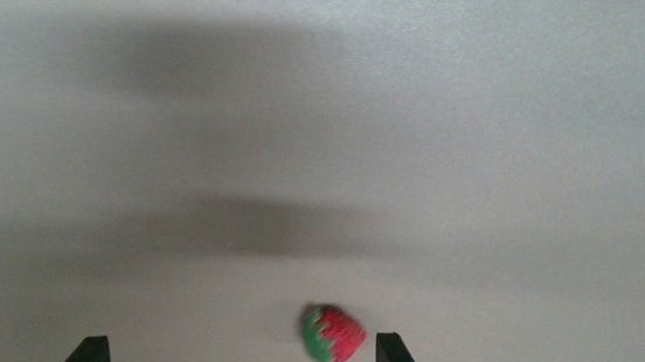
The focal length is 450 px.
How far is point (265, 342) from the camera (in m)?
0.273
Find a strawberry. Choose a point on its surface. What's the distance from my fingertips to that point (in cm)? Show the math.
Where the fingertips would meet: at (244, 343), depth ≈ 16.4 cm
Strawberry: at (333, 334), depth ≈ 24.5 cm
Ahead = object depth - fingertip depth = 24.5 - 16.4 = 8.1 cm
Right of the fingertips ≈ 4.3 cm
Down from the fingertips ≈ 2.5 cm
Distance = sqrt(ahead^2 + right^2 + down^2) = sqrt(8.1^2 + 4.3^2 + 2.5^2) = 9.5 cm
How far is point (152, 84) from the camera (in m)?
0.225
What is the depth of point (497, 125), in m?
0.227
